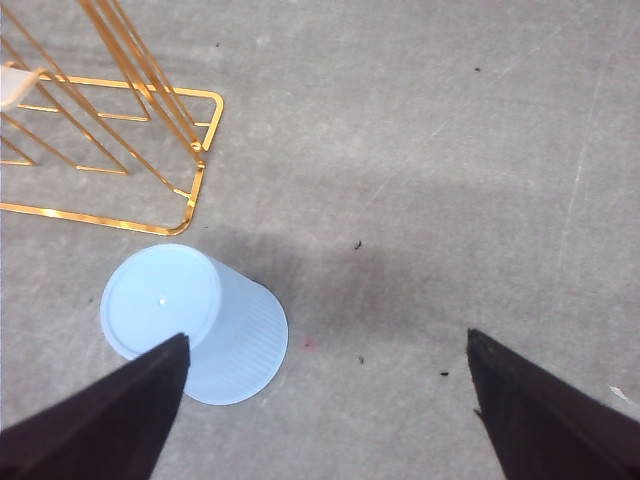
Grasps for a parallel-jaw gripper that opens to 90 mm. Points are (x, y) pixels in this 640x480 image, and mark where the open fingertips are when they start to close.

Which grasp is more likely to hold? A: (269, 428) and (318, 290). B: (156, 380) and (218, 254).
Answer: B

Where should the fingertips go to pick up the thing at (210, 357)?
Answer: [[157, 391], [239, 254]]

